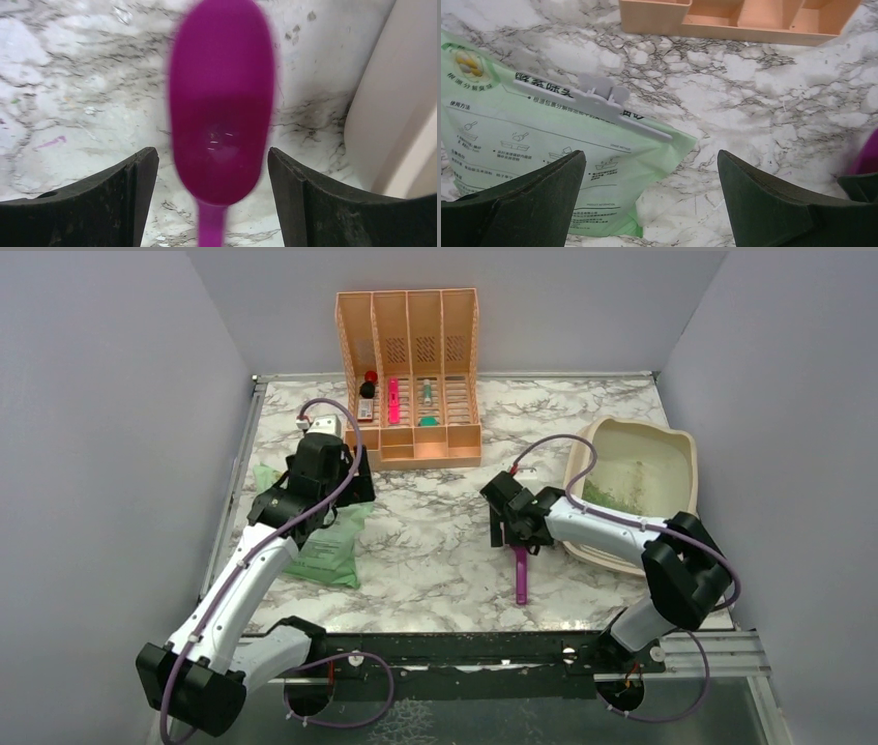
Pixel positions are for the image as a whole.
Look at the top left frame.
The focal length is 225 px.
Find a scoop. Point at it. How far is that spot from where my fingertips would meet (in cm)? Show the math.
Where the fingertips would meet: pixel (211, 153), depth: about 14.9 cm
Scoop: pixel (222, 103), depth: about 15.6 cm
Forward = object depth - fingertip depth = 15.6 - 14.9 = 0.7 cm
Right of the fingertips: about 0.7 cm
Down from the fingertips: about -3.4 cm
Distance = sqrt(forward^2 + right^2 + down^2) = sqrt(0.7^2 + 0.7^2 + (-3.4)^2) = 3.5 cm
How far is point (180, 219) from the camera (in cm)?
20.5
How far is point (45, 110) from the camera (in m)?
0.155
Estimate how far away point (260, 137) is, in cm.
17.1
